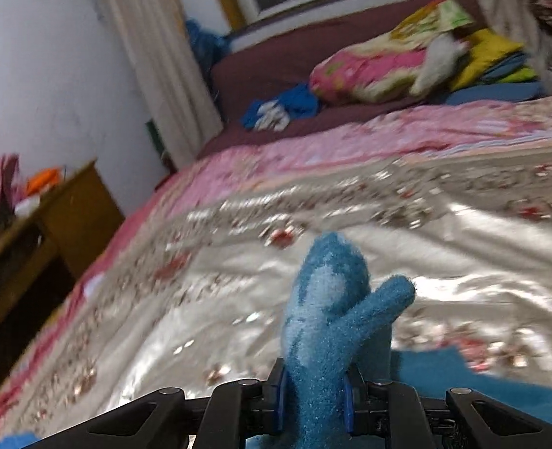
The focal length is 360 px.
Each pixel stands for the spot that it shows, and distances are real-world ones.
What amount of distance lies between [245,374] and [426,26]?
160.5 centimetres

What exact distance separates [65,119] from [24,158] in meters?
0.363

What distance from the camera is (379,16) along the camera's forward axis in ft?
5.250

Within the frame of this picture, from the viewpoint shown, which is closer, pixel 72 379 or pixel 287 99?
pixel 72 379

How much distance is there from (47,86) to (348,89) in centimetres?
165.0

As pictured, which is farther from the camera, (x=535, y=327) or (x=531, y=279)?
(x=531, y=279)

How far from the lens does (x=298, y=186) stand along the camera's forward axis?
0.801 metres

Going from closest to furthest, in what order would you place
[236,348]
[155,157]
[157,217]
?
[236,348], [157,217], [155,157]

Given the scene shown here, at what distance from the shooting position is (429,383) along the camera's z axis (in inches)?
11.79

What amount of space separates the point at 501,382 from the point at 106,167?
2.249m

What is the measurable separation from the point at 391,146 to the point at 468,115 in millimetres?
255

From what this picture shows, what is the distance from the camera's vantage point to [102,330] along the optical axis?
2.179 ft

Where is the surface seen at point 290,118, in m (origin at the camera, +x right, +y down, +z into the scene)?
(0.061, -0.512, 1.702)

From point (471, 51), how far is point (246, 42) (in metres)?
1.335

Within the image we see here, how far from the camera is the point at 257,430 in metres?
0.085

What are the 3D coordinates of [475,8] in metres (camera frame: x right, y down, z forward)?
(0.908, -1.101, 1.349)

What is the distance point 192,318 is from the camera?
553mm

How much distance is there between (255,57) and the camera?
1.983 metres

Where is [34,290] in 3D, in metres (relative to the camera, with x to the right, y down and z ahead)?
(-0.941, 0.211, 1.165)

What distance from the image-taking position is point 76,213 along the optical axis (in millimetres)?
1346

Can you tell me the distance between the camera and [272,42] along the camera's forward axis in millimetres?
1921

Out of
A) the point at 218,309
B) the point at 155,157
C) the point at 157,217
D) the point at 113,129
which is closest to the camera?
the point at 218,309
